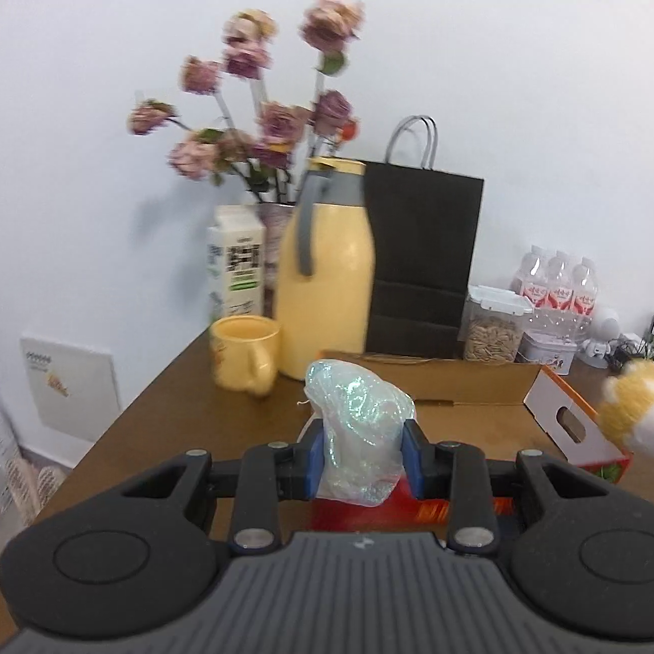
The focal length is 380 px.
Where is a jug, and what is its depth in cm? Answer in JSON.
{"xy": [324, 284], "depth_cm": 48.8}
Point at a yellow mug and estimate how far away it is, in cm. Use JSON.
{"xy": [243, 341], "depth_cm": 46.0}
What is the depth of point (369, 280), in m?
0.538
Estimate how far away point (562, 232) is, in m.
0.694
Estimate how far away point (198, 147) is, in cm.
44.8
